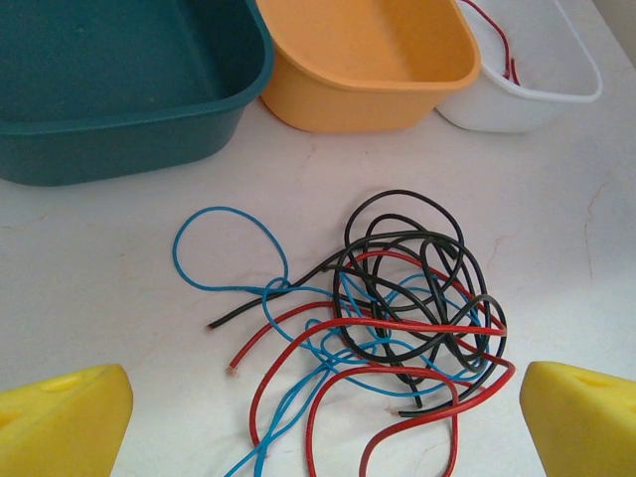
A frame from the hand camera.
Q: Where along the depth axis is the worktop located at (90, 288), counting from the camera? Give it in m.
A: 0.190 meters.
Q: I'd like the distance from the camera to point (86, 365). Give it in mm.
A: 177 millimeters.
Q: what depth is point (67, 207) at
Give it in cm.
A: 20.1 centimeters.
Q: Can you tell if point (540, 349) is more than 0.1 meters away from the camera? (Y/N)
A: Y.
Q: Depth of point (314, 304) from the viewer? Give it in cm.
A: 22.8 centimeters.
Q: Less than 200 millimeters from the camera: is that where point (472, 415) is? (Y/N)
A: N.
